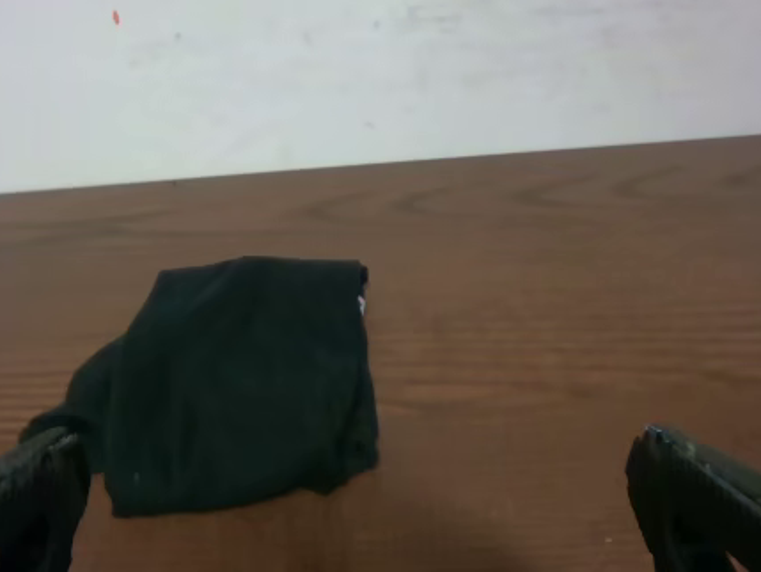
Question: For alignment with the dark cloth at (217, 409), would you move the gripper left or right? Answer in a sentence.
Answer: It's left for the dark cloth at (217, 409).

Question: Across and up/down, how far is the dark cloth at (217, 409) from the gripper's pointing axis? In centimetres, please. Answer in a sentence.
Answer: You'd move 7.7 cm left and 13.9 cm down.

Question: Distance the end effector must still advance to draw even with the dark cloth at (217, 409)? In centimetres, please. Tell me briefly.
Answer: 16.9 cm in the pointing direction.

